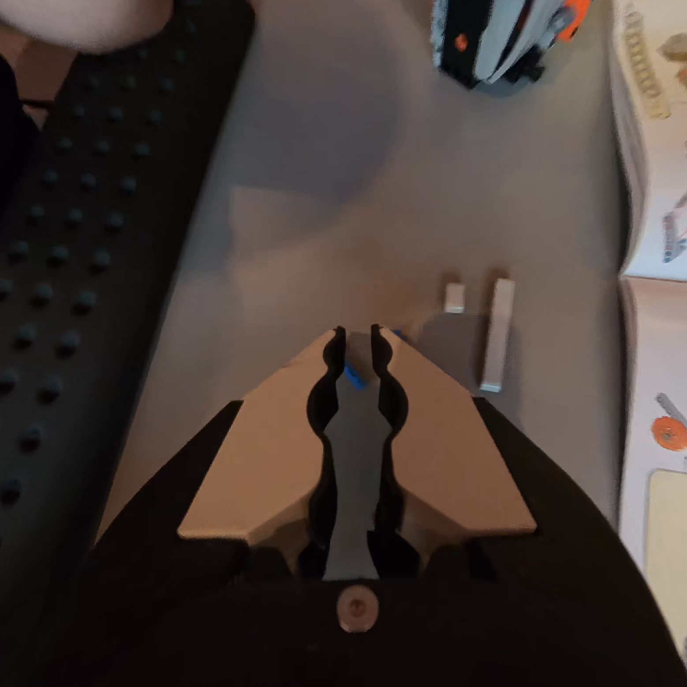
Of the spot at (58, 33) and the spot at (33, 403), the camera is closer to the spot at (33, 403).
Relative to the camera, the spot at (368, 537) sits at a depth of 5.9in.
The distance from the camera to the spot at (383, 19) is 9.2in.
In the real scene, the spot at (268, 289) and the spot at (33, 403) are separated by 4.7in, point to point.
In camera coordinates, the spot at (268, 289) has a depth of 7.6in.
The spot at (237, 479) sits 2.9in from the camera.
